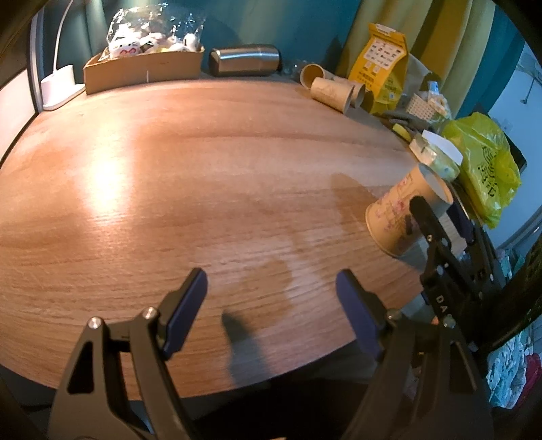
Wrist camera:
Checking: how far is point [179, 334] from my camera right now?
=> 7.3 centimetres
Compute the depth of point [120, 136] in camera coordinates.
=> 19.3 centimetres
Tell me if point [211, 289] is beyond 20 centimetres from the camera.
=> No
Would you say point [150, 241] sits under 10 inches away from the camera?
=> Yes
